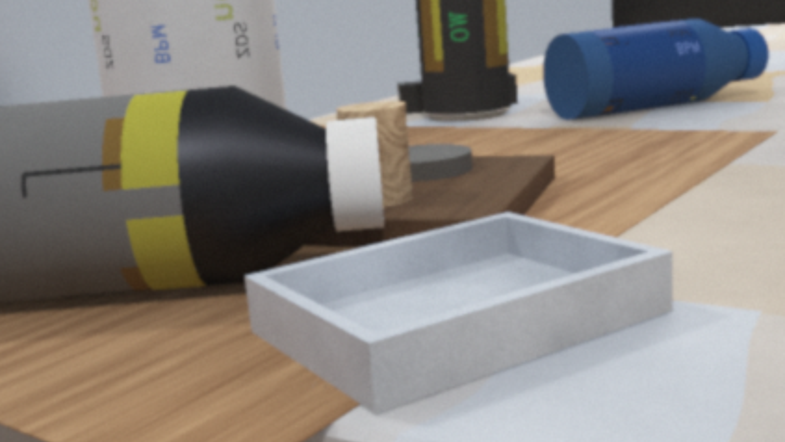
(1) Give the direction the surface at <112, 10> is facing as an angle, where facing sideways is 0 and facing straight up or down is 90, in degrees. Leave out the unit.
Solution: 0
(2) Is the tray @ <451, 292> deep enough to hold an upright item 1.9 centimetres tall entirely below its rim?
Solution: No
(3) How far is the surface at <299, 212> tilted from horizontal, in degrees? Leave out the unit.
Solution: 74
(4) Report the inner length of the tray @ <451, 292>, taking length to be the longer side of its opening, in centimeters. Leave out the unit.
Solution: 7.1
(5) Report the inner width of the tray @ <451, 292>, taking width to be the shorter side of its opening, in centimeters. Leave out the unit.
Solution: 4.9
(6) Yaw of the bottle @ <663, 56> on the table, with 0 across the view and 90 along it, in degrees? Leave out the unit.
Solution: 21
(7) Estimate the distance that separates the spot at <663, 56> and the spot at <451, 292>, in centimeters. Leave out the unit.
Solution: 31.8
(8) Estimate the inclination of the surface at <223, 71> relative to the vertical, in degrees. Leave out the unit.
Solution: 0
